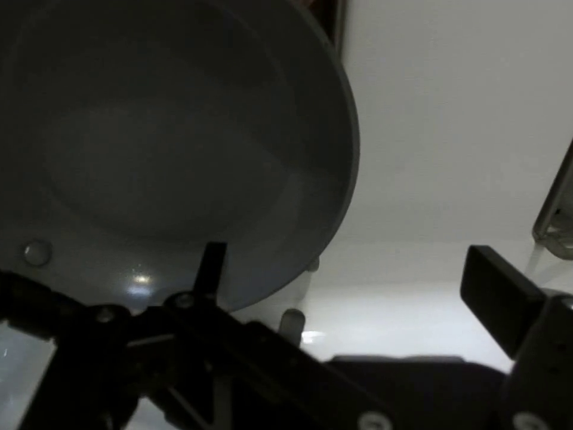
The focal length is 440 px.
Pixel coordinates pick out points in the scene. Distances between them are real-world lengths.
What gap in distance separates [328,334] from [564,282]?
0.213 meters

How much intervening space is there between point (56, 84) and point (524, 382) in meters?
0.236

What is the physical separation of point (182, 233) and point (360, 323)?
199 millimetres

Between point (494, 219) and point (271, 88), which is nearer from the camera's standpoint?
point (271, 88)

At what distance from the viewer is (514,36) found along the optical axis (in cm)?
26.9

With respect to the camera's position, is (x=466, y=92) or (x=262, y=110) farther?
(x=466, y=92)

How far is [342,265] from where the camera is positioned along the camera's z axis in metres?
0.363

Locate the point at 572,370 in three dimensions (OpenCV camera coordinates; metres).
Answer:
(0.054, 0.030, 0.086)

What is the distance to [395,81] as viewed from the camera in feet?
0.913

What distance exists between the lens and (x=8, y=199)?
23.5 cm

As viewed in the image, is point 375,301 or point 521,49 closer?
point 521,49

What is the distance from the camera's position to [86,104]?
0.229 m

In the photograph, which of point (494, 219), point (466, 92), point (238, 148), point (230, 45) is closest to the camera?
point (230, 45)

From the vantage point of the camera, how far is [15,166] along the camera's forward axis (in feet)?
0.765

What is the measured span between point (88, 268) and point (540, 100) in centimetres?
30.7

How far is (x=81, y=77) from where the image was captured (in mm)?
221

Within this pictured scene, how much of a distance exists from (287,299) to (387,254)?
0.305 feet

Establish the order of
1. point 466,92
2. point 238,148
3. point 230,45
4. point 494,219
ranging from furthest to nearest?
point 494,219 > point 466,92 > point 238,148 > point 230,45

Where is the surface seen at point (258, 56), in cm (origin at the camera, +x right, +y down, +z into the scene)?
(-1.4, -7.7, 21.3)

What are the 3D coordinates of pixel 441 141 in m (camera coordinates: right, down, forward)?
(0.106, -0.050, 0.306)

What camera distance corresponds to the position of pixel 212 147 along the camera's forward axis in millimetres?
248

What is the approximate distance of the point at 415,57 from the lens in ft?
0.887

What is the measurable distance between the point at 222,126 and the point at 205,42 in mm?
45
